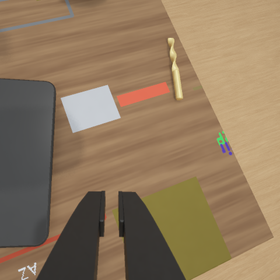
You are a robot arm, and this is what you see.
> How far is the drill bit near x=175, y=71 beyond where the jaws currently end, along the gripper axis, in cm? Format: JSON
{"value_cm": 16.4}
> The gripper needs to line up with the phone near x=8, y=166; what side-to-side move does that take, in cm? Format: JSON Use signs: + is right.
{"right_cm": -9.1}
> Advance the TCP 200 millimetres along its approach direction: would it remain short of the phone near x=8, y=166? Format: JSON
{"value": false}
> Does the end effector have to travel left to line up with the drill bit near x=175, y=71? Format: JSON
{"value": false}
